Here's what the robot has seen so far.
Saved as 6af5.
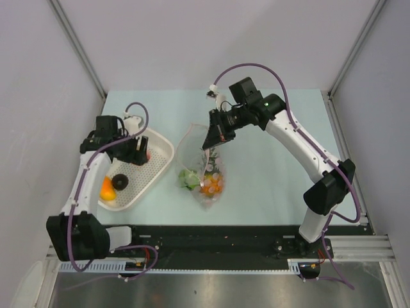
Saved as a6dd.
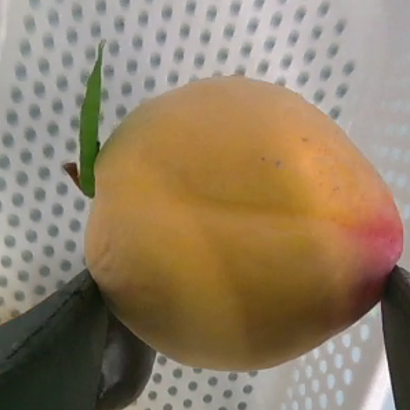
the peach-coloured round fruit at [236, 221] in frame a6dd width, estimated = 70 mm.
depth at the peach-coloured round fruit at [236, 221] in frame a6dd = 115 mm.
